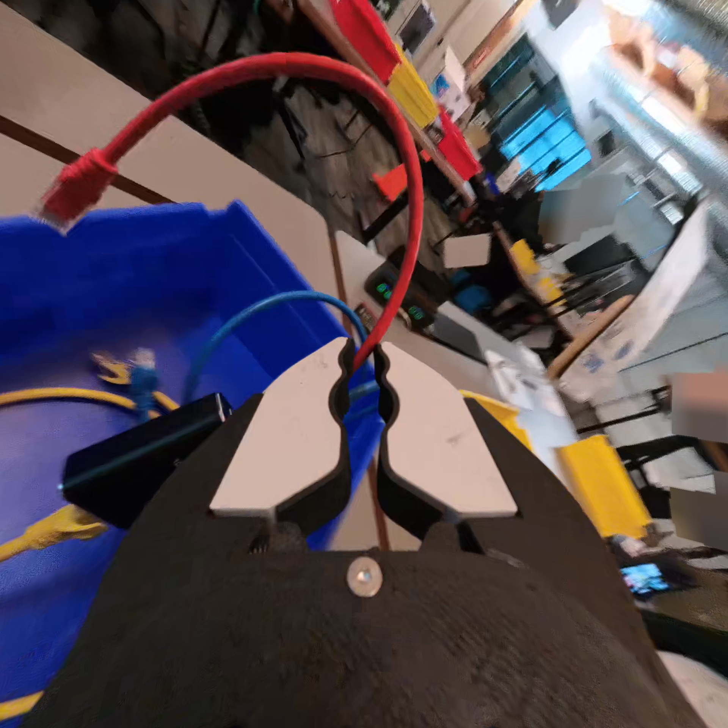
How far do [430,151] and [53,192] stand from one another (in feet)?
5.84

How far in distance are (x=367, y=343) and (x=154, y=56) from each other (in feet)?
7.57

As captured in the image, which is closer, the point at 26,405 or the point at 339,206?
the point at 26,405

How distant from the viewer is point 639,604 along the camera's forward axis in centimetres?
50.1

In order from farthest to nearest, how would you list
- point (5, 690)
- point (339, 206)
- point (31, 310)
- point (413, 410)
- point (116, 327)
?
point (339, 206) → point (116, 327) → point (31, 310) → point (5, 690) → point (413, 410)

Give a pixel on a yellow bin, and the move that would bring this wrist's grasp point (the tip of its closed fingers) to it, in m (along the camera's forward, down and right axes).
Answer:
[603,484], offset (0.771, 0.370, 0.717)

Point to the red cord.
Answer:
[413,197]

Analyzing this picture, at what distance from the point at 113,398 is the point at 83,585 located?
10.7 cm

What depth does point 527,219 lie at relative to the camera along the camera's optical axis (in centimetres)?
309.1

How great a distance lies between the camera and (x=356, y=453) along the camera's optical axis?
0.24 meters

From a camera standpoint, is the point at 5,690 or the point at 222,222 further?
the point at 222,222

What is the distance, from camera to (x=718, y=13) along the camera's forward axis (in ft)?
8.22

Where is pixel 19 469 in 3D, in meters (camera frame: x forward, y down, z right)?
(0.170, 0.059, -0.192)

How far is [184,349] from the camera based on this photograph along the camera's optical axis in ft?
0.87

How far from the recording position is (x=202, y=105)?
1446mm

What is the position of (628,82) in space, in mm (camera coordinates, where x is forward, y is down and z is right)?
(4751, -4374, 4120)

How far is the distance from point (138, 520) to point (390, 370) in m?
0.08

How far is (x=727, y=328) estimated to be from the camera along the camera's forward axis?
498.2 cm

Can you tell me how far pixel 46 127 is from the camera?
271 mm

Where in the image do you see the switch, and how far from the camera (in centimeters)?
[145,453], 11.7 centimeters
